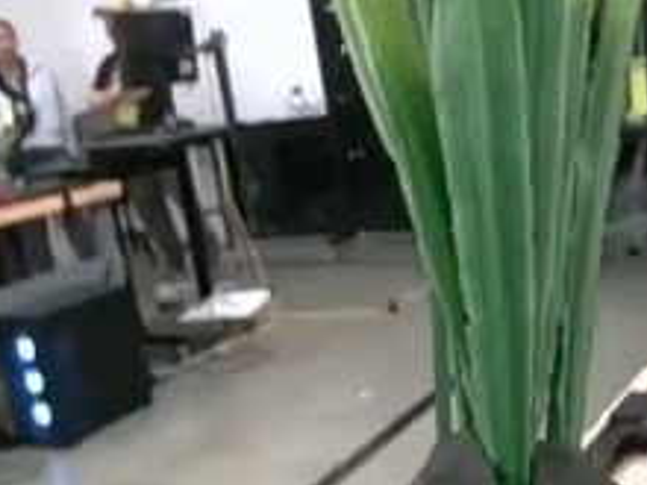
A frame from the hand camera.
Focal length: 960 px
What depth does the camera see the surface at [154, 424] at?
A) 1649 cm
B) 349 cm
C) 983 cm
D) 585 cm
Answer: B) 349 cm
With the surface at [466, 315] as zero, what's the depth of the surface at [77, 169]?
A) 393 cm
B) 276 cm
C) 137 cm
D) 195 cm
Answer: A) 393 cm
Is the surface at [180, 198] less than 900 cm from the camera?
A) No
B) Yes
Answer: B) Yes
For this image, determine the depth of the surface at [339, 412].
A) 333 cm
B) 697 cm
Answer: A) 333 cm
Give an estimate of the distance between the surface at [154, 424] and the surface at [622, 363].
A) 340 cm
B) 684 cm
C) 169 cm
D) 1377 cm
Answer: C) 169 cm
Tell me the distance from the viewpoint to the surface at [622, 363].
A) 75 cm
B) 321 cm
C) 155 cm
Answer: B) 321 cm
What's the camera depth reading for the surface at [445, 42]?
A) 9 cm
B) 6 cm
Answer: A) 9 cm
From the surface at [180, 198], how far is the surface at [445, 42]?
A) 260 cm
B) 149 cm
C) 455 cm
Answer: C) 455 cm
